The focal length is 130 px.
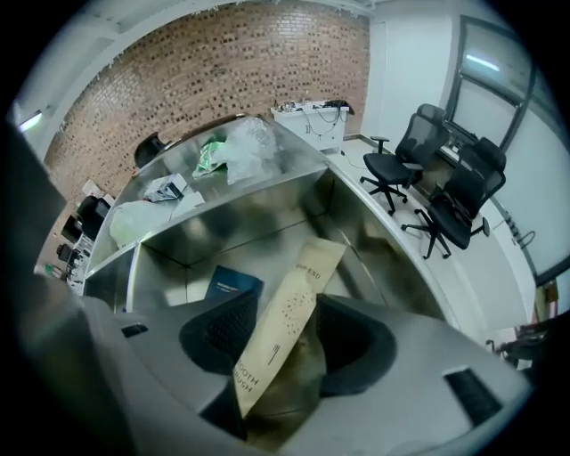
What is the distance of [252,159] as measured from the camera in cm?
23.8

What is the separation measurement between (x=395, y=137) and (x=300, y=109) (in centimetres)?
160.0

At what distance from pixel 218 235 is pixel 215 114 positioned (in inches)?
85.41

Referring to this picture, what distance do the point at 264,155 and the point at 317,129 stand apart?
1911 mm

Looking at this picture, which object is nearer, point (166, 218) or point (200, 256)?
point (200, 256)

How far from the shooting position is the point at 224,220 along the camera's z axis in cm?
13.2

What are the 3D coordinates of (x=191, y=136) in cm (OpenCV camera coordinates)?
(-41.8, -39.0, 45.2)

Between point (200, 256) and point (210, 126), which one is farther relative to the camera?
point (210, 126)

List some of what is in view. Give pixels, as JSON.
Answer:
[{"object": "long tan paper packet", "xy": [287, 314]}]

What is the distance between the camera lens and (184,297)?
13.8 centimetres

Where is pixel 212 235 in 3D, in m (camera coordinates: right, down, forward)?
(-0.085, 0.012, 0.141)

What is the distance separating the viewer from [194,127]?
1.41 meters

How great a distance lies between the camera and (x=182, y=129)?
53.11 inches

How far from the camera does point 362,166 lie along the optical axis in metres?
1.80

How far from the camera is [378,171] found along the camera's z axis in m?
1.03

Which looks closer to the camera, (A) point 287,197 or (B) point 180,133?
(A) point 287,197

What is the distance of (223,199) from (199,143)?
339 mm

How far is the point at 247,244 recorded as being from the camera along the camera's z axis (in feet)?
0.56
